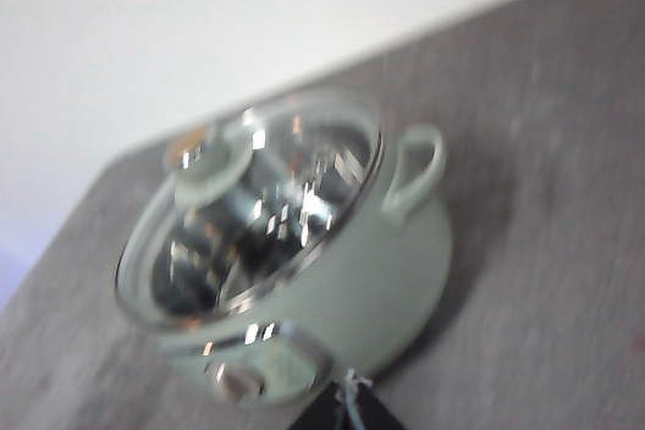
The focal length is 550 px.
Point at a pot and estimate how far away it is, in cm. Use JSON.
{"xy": [218, 281], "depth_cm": 50.5}
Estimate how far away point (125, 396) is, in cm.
58.2
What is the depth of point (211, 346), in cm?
35.0
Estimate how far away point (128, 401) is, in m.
0.571
